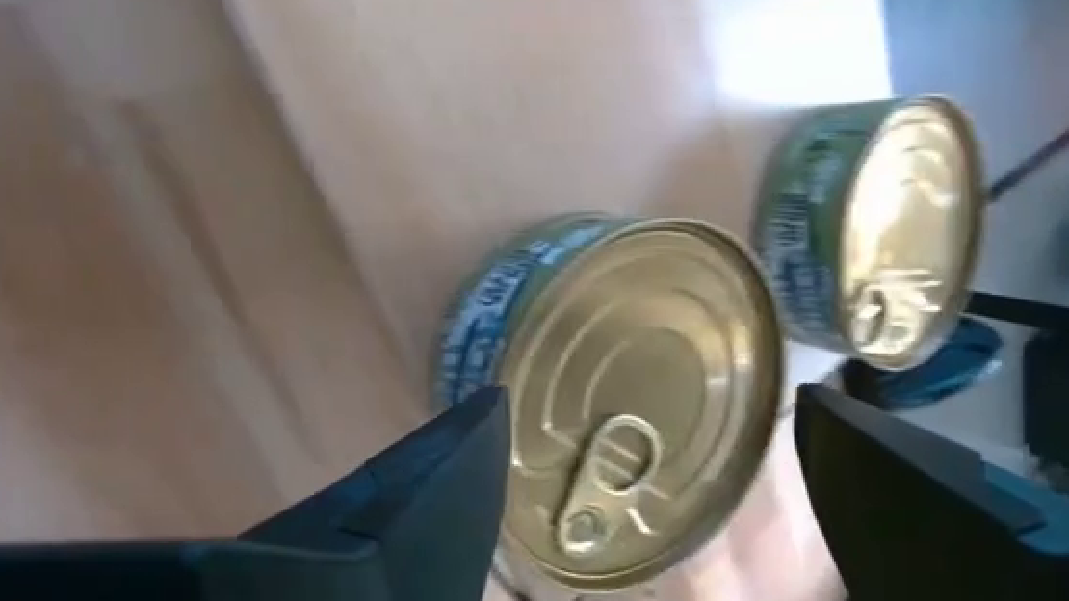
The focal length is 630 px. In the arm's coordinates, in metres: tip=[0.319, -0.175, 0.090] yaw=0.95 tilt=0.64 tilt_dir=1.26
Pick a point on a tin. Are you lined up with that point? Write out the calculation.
Tin: at (871, 197)
Spot straight below the gripper: (586, 377)
Error right in the image ≈ 0.093 m
Error up in the image ≈ 0.037 m
Image right, in the arm's axes = (cos(yaw), sin(yaw)) = (cos(0.95), sin(0.95)) = (0.582, 0.813)
Image up, in the arm's axes = (-sin(yaw), cos(yaw)) = (-0.813, 0.582)
Move = error right × image right + error up × image up = 0.093 × (0.582, 0.813) + 0.037 × (-0.813, 0.582) = (0.024, 0.097) m
Target = tip + move = (0.319, -0.175) + (0.024, 0.097) = (0.343, -0.078) m
Length of the move = √(0.024² + 0.097²) = 0.100 m
Lined up (within 0.02 m)? 0.100 ≥ 0.02, so no
